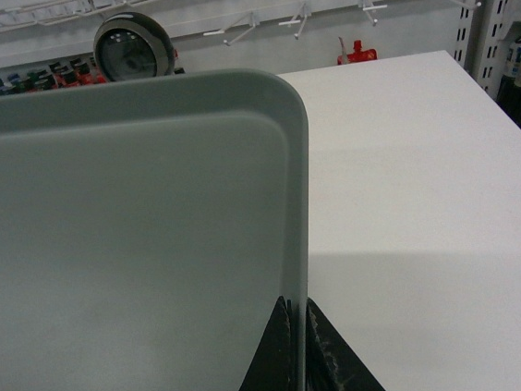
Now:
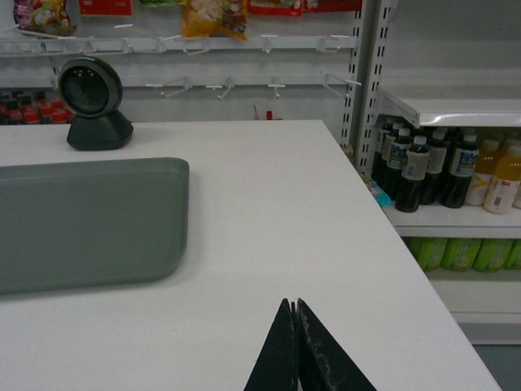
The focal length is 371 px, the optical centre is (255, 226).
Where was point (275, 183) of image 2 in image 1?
[399, 171]
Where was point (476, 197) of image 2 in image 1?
out of view
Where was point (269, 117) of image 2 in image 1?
[359, 51]
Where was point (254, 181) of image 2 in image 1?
[366, 170]
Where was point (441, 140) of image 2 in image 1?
out of view
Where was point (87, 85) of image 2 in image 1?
[130, 52]
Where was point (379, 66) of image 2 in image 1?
out of view
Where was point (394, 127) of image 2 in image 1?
out of view
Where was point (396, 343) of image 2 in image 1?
out of view
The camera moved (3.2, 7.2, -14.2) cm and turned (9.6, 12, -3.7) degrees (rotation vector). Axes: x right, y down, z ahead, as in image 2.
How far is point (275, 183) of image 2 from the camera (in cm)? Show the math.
Match in image 1: (399, 171)
Lens distortion: small
Corrected for the turn = (399, 171) rotated by (-9.6, -12, 3.7) degrees = (315, 241)
Disparity in y = 241 - 183 = 58 px
Pixels from centre = 241 - 226 = 15 px
Depth = (focal length * move down - pixels from centre * move ahead) / disparity = (371 * 7.2 - 15 * (-14.2)) / 58 = (2671.2 - (-213)) / 58 = 2884.2 / 58 = 49.7 cm
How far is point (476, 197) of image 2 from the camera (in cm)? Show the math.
Match in image 1: out of view, so can't triangulate
Depth by eye: about 106.6 cm
